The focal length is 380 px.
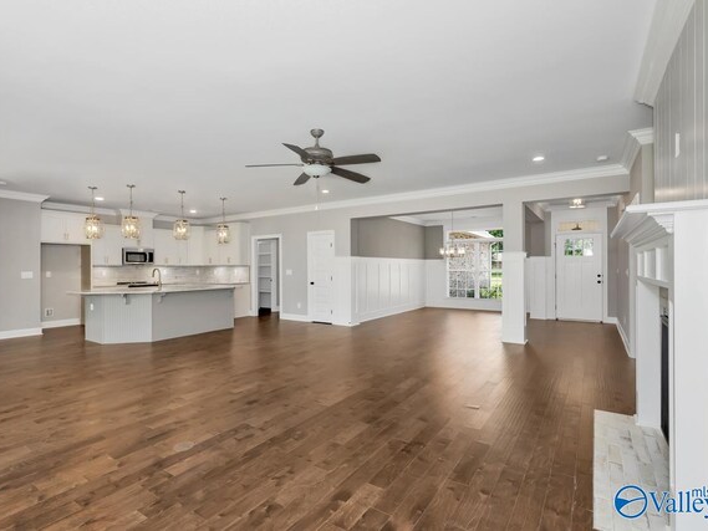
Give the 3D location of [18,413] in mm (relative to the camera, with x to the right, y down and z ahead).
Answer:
(-2944, 1297, 3283)

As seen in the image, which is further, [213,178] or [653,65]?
[213,178]

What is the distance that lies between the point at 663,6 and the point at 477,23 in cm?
97

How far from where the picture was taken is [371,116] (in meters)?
3.64

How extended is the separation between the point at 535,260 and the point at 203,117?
819 centimetres

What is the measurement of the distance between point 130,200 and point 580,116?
776 cm

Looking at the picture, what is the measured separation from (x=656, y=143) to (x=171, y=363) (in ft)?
18.5

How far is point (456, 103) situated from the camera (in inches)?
134

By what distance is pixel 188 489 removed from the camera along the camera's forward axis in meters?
2.18

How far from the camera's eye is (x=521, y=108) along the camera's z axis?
3.53 meters

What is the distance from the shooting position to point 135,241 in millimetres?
8797

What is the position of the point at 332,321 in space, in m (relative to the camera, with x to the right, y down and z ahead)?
(-0.47, 1.23, 8.44)

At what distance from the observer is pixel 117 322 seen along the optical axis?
246 inches

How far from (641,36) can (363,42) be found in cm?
175

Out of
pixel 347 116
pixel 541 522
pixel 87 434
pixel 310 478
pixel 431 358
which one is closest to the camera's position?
pixel 541 522

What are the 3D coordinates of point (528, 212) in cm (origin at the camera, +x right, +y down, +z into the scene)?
(332, -102, 741)

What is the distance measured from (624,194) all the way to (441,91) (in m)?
4.43

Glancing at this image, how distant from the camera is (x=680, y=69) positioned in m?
2.25

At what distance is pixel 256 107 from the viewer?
337cm

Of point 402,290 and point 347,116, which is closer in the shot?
point 347,116

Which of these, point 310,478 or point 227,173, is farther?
point 227,173

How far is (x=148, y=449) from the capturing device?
8.69 feet

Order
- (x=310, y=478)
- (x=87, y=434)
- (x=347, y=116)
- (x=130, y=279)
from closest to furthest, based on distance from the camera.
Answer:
(x=310, y=478), (x=87, y=434), (x=347, y=116), (x=130, y=279)
